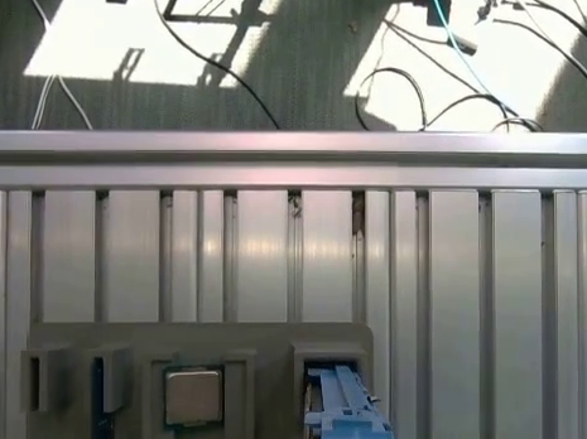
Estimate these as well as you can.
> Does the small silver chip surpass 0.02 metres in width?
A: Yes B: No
A
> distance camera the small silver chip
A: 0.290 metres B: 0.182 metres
A
